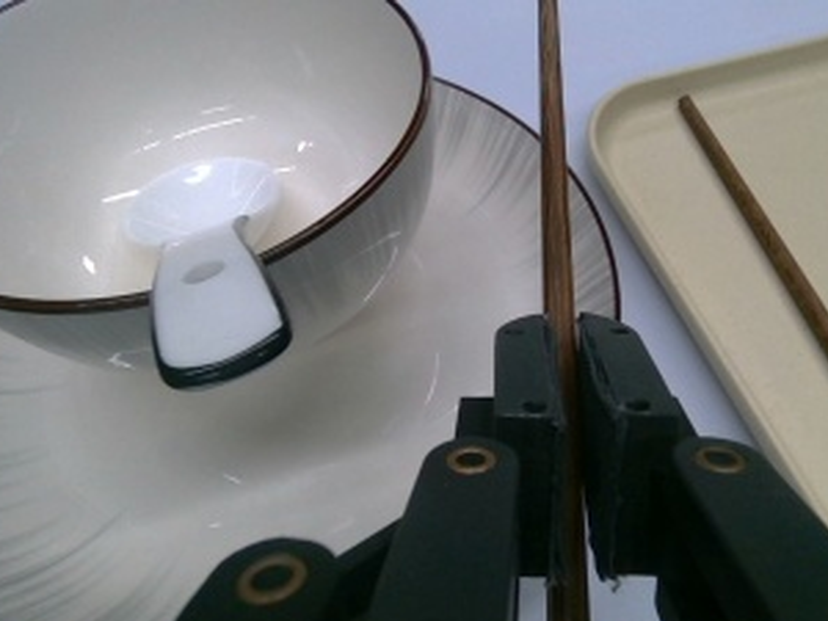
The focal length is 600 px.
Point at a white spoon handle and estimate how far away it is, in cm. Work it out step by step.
Position in the image: (222, 324)
Endpoints: (154, 325), (271, 286)
Apparent size = √((271 - 154)² + (325 - 286)²) = 123 px
Actual size ≈ 1.6 cm
Depth = focal length × actual size / apparent size = 600 × 1.6 / 123 = 7.8 cm
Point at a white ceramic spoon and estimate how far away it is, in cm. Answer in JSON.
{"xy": [200, 213], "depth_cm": 16.6}
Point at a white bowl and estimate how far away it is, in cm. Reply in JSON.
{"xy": [86, 92], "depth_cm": 15.4}
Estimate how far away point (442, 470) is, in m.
0.069
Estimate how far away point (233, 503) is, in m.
0.149
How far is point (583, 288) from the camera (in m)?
0.163
